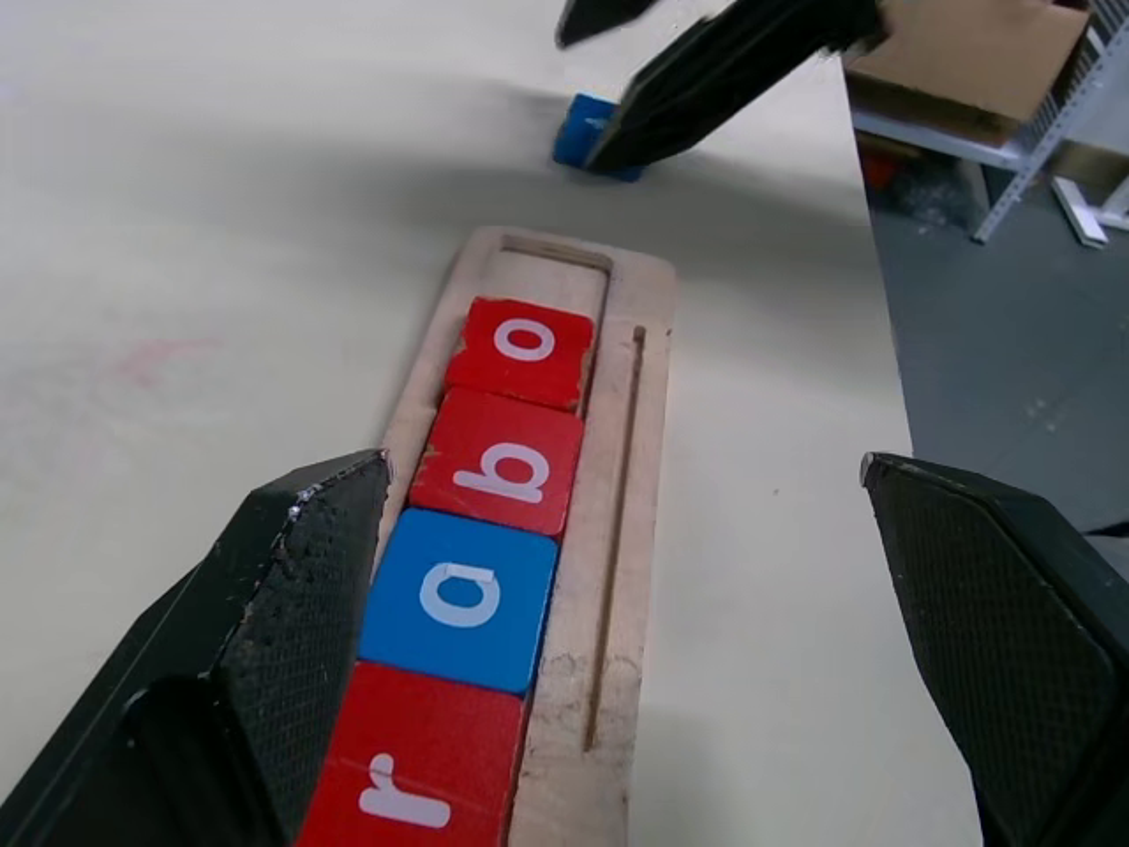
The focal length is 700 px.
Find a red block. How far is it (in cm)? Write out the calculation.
Position in the image: (523, 352)
Edges: (461, 340), (587, 363)
Span in pixels = sqrt((587 - 461)^2 + (363 - 340)^2) = 128 px
Physical span: about 2.9 cm
Depth = focal length * physical span / span in pixels = 700 * 2.9 / 128 = 15.9 cm
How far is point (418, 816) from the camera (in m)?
0.094
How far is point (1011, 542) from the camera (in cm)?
7.0
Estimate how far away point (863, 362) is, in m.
0.199
